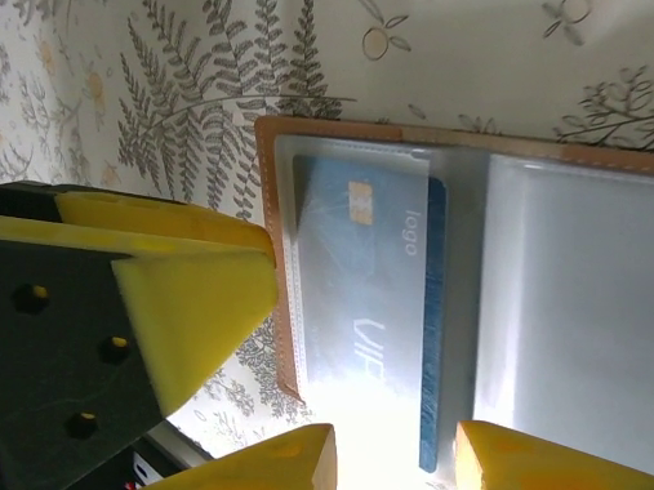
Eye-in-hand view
**how far is the blue credit card at pixel (370, 219) away from the gripper tips
(Unit: cm) No need to be exact. Just the number.**
6

